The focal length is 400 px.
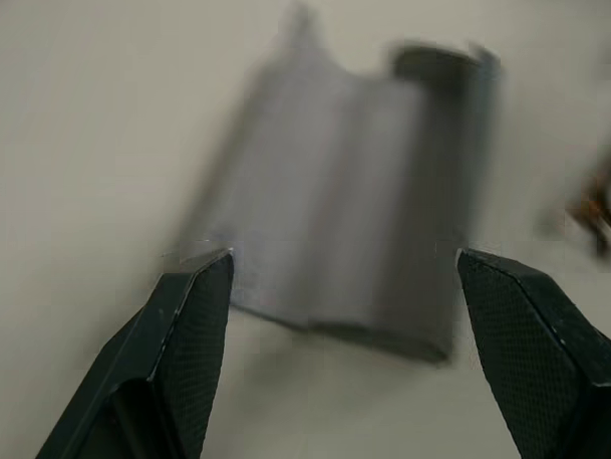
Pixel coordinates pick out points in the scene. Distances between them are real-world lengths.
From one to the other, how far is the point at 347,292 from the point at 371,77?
130 millimetres

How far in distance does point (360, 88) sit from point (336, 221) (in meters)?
0.086

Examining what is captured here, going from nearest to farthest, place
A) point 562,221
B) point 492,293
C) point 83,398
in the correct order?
1. point 83,398
2. point 492,293
3. point 562,221

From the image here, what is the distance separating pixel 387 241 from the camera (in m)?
0.181

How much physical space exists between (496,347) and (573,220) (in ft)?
0.428

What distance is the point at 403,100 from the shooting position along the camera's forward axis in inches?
8.45

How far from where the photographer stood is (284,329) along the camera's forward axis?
6.61 inches

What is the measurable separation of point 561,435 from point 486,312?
0.030 meters

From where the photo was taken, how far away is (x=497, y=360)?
0.269 feet

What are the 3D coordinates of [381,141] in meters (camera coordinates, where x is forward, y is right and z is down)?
(0.205, 0.039, -0.046)

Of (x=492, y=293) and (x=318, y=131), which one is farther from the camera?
(x=318, y=131)

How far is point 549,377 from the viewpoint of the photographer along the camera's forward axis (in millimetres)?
64

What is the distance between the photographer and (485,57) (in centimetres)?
19.1

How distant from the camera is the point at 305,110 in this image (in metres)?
0.221

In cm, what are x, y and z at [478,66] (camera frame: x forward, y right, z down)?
(18.8, 8.3, -7.8)

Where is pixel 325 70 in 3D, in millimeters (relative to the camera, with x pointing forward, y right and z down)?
(233, 12, -94)

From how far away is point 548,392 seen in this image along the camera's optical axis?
6.4 centimetres

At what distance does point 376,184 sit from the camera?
19.3cm

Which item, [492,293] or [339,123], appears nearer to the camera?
[492,293]

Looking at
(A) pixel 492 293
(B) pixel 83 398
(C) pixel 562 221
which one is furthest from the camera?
(C) pixel 562 221

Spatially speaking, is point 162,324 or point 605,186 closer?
point 162,324

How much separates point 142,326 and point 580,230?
18.9cm
